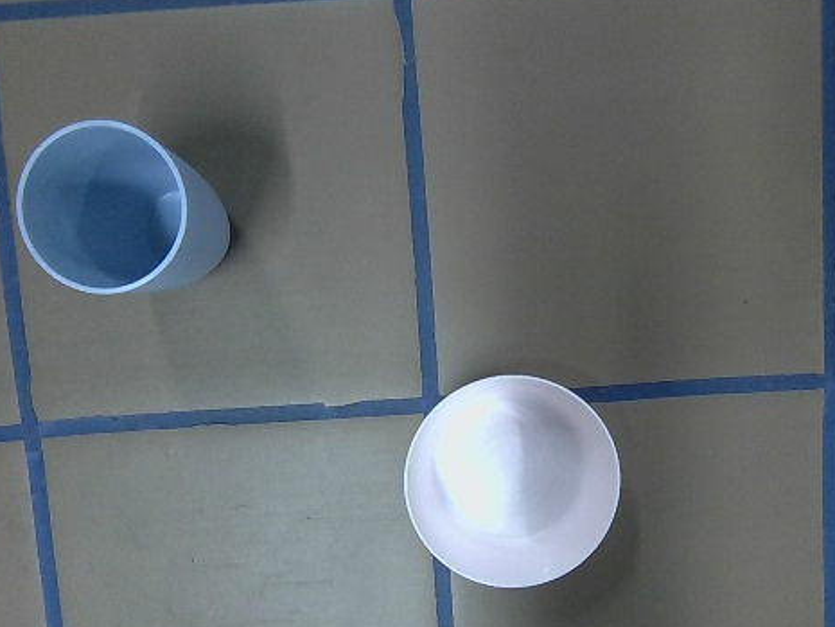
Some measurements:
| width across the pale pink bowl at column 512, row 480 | 0.119 metres |
